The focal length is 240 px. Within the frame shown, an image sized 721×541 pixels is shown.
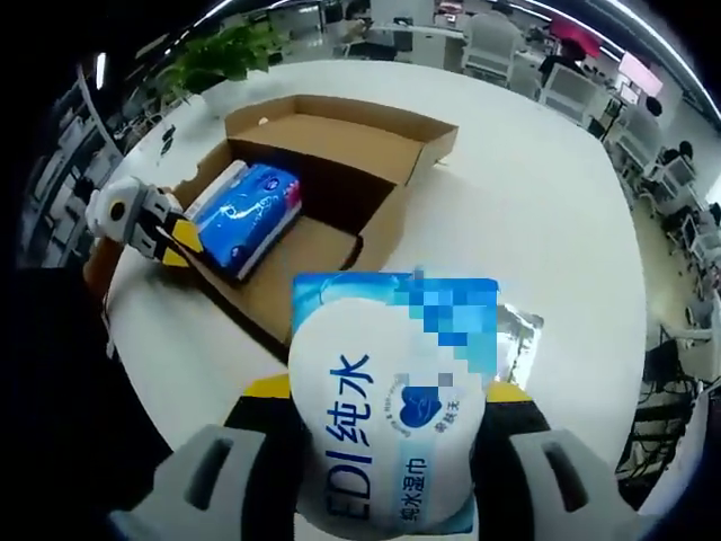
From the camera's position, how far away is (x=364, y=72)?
56.2 centimetres

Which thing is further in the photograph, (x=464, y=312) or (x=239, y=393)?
(x=239, y=393)

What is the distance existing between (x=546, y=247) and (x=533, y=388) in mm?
185

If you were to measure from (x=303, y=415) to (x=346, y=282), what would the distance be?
0.055 m

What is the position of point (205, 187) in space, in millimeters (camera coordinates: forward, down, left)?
(257, -126, 252)

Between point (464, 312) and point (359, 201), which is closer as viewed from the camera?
point (464, 312)

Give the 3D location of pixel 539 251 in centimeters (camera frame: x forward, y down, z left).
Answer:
(26.0, -3.0, -20.9)

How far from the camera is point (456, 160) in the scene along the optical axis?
335 millimetres

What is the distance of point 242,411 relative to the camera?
6.4cm

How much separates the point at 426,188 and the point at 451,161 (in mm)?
82

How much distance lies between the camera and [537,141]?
38.4 cm

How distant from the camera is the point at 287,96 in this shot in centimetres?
30.3

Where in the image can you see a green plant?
[219,52]

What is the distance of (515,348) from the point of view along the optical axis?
0.208m

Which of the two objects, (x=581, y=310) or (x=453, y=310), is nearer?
(x=453, y=310)

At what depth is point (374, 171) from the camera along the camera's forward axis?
19.7 cm

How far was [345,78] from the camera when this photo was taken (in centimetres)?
53.8

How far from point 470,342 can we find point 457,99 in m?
0.619
